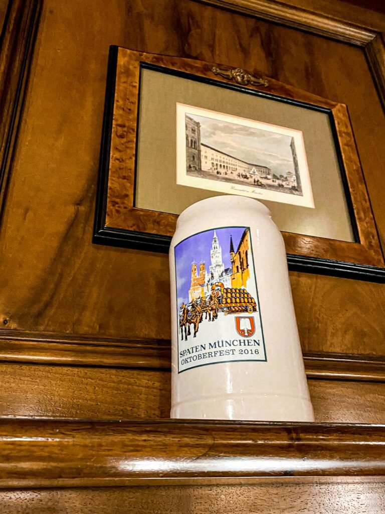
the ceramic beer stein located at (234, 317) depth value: 58.1 centimeters
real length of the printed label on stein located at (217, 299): 11.4 centimeters
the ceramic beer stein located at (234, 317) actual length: 18.9 centimeters
